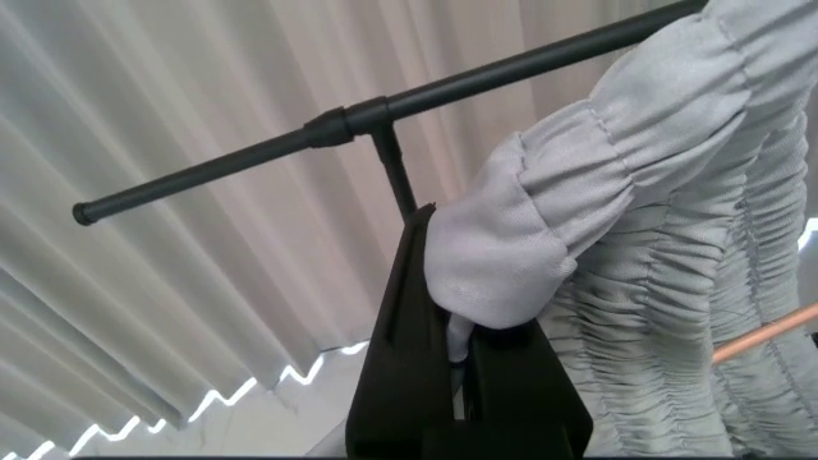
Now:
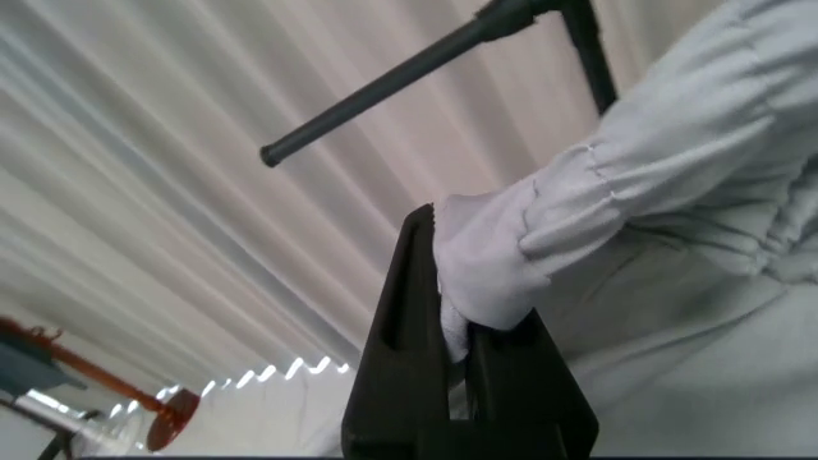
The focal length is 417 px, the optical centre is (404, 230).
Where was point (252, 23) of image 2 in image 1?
[86, 48]
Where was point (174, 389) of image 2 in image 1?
out of view
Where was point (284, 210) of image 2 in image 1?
[101, 248]
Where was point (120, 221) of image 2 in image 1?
out of view
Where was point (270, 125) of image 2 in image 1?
[94, 156]
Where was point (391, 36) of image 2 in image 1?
[244, 92]
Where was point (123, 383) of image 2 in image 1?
out of view
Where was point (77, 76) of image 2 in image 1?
out of view
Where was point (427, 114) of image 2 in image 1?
[274, 169]
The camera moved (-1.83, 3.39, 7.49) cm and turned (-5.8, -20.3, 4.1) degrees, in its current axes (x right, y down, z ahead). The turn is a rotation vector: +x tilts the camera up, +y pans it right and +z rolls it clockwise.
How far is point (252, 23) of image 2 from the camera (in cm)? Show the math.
Same point in image 1: (86, 48)
Lens distortion: small
Without the rotation = (86, 48) rotated by (5.8, 20.3, -4.1) degrees = (257, 49)
Shift in y = 49 - 23 = 26 px
Pixels from centre = 49 - 230 = -181 px
Depth = (focal length * move down - pixels from centre * move ahead) / shift = (417 * 3.39 - (-181) * 7.49) / 26 = (1413.63 - (-1355.69)) / 26 = 2769.32 / 26 = 106.5 cm
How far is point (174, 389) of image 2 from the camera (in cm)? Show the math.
Same point in image 1: out of view, so can't triangulate
Depth by eye: about 262.6 cm
